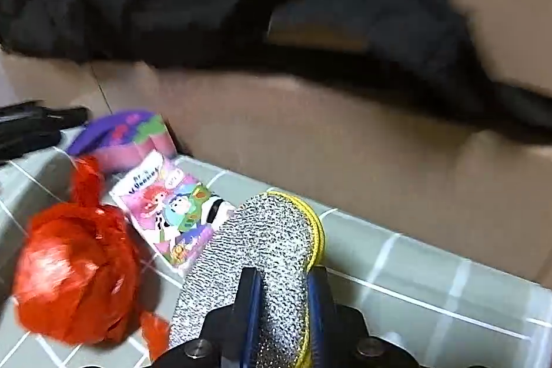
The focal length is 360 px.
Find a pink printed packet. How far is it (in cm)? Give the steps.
Pixel: (176, 214)
Edge pixels: (142, 237), (192, 176)
Apparent span = √((192 − 142)² + (237 − 176)²) = 79 px
Physical span ≈ 5.6 cm
Distance = focal length × physical span / apparent span = 360 × 5.6 / 79 = 25.5 cm
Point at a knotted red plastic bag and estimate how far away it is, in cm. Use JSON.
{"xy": [75, 284], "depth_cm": 16.7}
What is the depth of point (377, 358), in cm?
7.1
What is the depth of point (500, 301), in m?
0.168
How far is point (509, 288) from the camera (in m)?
0.171
